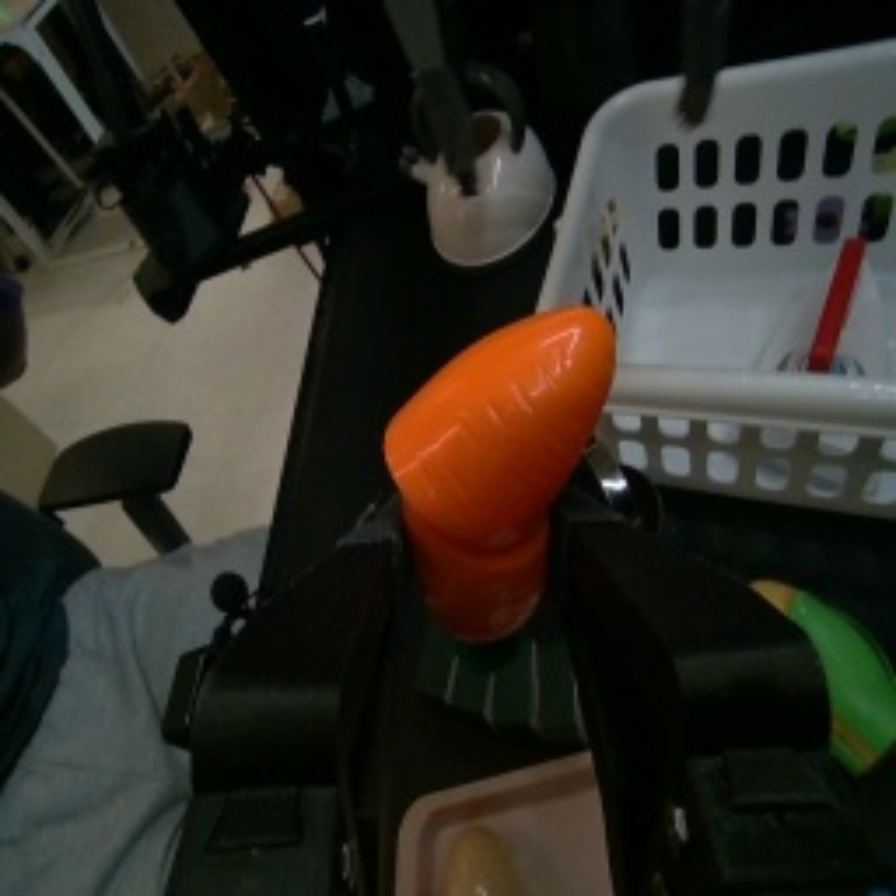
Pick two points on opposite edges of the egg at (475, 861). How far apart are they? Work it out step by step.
Physical size ≈ 3.3 cm
Edge pixels: (446, 861), (512, 861)
Apparent size = 512 - 446 = 66 px
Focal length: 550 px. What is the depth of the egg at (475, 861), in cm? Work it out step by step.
Distance from the camera = focal length · physical size / apparent size = 550 · 3.3 / 66 = 27.5 cm
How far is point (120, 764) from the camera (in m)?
0.52
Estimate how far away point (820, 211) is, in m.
0.37
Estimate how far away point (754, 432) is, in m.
0.28
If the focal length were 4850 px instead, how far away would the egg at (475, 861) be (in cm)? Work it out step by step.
Distance from the camera = focal length · physical size / apparent size = 4850 · 3.3 / 66 = 242.5 cm
